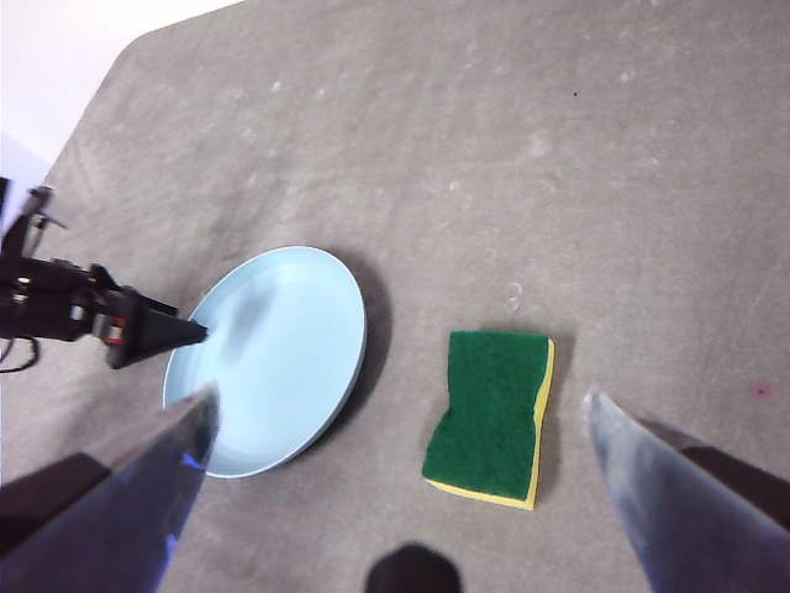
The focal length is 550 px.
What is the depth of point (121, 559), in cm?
9.3
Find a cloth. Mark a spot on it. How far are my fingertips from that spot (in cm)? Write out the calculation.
Where the fingertips would meet: at (404, 402), depth ~ 13.4 cm
Cloth: at (493, 414), depth ~ 33.8 cm
Forward = object depth - fingertip depth = 33.8 - 13.4 = 20.4 cm
Right of the fingertips ~ 5.4 cm
Down from the fingertips ~ 4.7 cm
Total distance = sqrt(forward**2 + right**2 + down**2) = sqrt(20.4**2 + 5.4**2 + 4.7**2) = 21.6 cm
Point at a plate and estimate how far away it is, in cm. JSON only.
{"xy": [278, 352], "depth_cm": 47.6}
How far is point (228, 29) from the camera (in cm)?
79.5
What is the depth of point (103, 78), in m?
0.945
